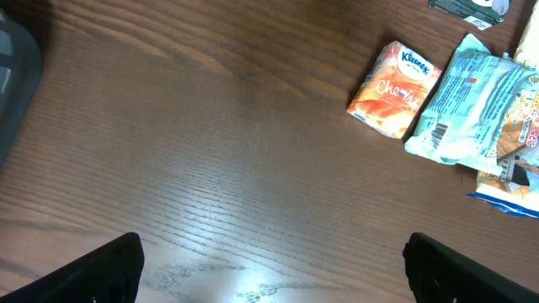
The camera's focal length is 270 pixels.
A pointer held at the green packet at x=485, y=83 should indicate the orange Kleenex pack. Which way in the image does it aim horizontally, left or right?

Left.

To make space for a caption beside the green packet at x=485, y=83, away from the orange Kleenex pack, should the image be padded on the right or left edge?

Right.

In an upside-down mirrored copy of this picture, flipped only top to bottom, which half holds the part of the green box at x=483, y=13: left or right?

Right.

